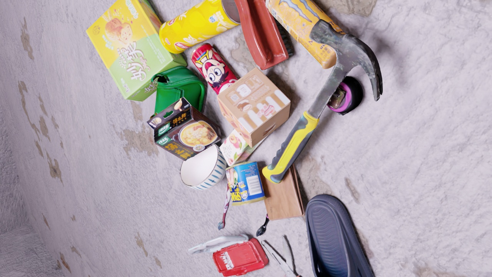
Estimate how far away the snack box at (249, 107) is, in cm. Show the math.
Opposite edges: (235, 81), (275, 129)
True size across the view ≈ 11.4 cm
Size in the image = √((275 - 235)² + (129 - 81)²) = 62 px
Focal length ≈ 350 px
Distance = focal length × true size / size in the image = 350 × 11.4 / 62 = 64.4 cm
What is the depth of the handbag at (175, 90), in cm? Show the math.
Opposite edges: (156, 90), (205, 90)
True size across the view ≈ 11.2 cm
Size in the image = 205 - 156 = 49 px
Distance = focal length × true size / size in the image = 350 × 11.2 / 49 = 80.0 cm
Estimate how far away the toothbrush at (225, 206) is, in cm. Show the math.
Opposite edges: (229, 186), (219, 230)
True size across the view ≈ 11.2 cm
Size in the image = √((229 - 219)² + (230 - 186)²) = 45 px
Distance = focal length × true size / size in the image = 350 × 11.2 / 45 = 87.1 cm
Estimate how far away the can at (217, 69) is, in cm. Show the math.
Opposite edges: (197, 47), (227, 87)
True size across the view ≈ 10.3 cm
Size in the image = √((227 - 197)² + (87 - 47)²) = 50 px
Distance = focal length × true size / size in the image = 350 × 10.3 / 50 = 72.1 cm
